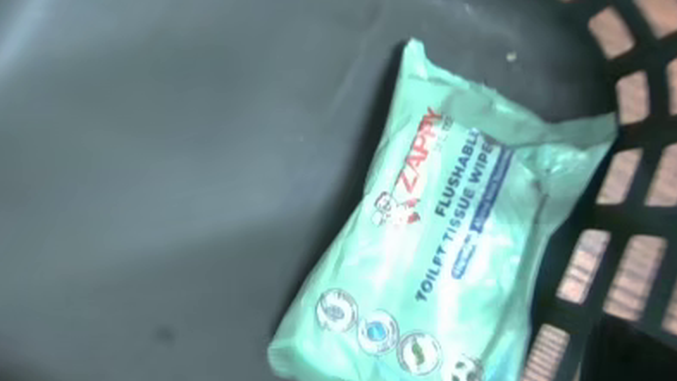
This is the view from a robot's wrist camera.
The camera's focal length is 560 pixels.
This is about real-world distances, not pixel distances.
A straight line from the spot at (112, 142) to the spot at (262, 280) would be 78 mm long.
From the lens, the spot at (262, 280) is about 213 mm away.
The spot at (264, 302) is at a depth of 213 mm.
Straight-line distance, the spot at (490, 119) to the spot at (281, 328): 106 mm.
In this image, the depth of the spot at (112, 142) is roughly 207 mm.
